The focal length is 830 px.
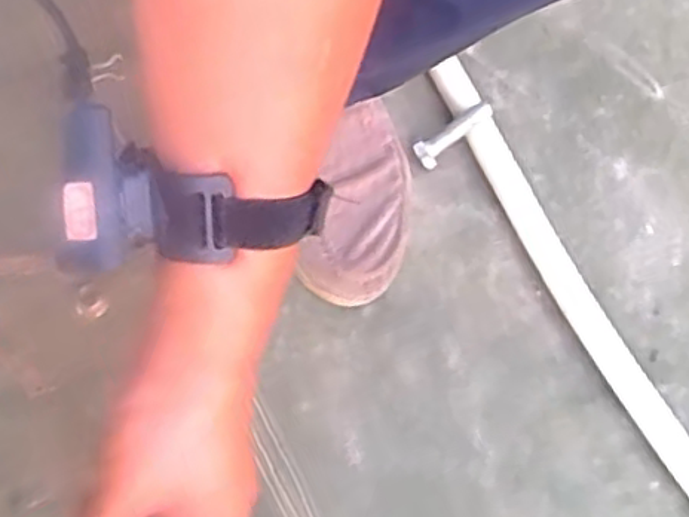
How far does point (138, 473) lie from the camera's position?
351 millimetres

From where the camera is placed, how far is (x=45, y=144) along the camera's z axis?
1.842ft

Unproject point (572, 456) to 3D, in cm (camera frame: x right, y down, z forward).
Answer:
(14.5, 12.9, 54.7)

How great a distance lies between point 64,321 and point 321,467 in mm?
191

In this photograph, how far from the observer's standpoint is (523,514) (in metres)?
0.528

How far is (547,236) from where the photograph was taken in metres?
0.587

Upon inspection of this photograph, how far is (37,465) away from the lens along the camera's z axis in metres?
0.483

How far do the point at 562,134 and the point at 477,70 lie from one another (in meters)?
0.077

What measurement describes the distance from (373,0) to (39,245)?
32.2 centimetres

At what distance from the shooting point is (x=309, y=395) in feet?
1.747

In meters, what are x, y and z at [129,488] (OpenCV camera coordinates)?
(-0.095, 0.102, 0.352)

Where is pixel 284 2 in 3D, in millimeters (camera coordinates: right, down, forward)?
(-21, -86, 289)

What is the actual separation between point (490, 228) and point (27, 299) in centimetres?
31.9

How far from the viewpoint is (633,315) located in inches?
22.99

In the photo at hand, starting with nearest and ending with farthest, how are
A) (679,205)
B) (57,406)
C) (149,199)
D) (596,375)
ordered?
(149,199)
(57,406)
(596,375)
(679,205)

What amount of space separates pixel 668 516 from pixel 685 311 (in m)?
0.141

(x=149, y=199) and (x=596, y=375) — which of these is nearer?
(x=149, y=199)

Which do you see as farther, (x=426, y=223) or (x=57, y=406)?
(x=426, y=223)

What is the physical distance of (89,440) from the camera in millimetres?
489

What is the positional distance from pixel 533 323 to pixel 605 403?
6.9cm

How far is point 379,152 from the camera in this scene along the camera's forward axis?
57.1cm

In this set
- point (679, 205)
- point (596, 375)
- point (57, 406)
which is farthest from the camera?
point (679, 205)

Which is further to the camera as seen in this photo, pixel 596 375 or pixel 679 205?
pixel 679 205
